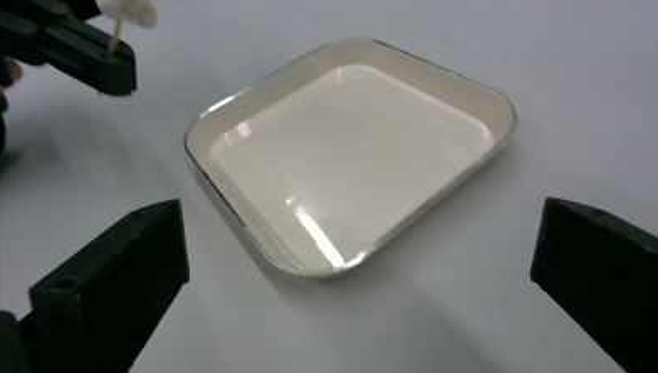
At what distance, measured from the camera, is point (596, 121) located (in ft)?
0.648

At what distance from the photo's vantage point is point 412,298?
0.498 feet

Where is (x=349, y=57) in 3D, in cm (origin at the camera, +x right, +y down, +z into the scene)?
(1.5, -9.5, 27.0)

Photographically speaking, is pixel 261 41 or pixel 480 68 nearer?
pixel 480 68

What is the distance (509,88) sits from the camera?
8.96 inches

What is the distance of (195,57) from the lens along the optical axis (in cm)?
33.2

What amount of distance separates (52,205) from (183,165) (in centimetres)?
8.7

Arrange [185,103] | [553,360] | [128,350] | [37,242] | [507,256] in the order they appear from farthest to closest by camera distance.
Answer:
[185,103], [37,242], [507,256], [553,360], [128,350]

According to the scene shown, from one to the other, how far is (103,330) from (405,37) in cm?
28.9

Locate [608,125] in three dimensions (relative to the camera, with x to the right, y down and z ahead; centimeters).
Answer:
(14.9, -3.3, 19.5)

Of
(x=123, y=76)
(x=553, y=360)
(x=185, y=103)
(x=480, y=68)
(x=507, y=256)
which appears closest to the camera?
(x=553, y=360)

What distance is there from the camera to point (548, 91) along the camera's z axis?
22.0cm

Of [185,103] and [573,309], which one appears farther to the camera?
[185,103]

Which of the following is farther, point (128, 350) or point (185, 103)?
point (185, 103)

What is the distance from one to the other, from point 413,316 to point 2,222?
25.6 centimetres

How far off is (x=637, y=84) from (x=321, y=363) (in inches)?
9.10

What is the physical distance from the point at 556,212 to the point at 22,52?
0.229 meters

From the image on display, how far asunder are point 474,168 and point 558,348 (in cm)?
7.9

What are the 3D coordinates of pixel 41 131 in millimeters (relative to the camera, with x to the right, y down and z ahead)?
(-235, -45, 293)

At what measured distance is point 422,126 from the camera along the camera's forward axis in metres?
0.216

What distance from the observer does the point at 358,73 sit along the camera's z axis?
266mm

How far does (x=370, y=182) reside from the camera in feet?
0.636

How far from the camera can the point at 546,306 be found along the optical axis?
0.460ft
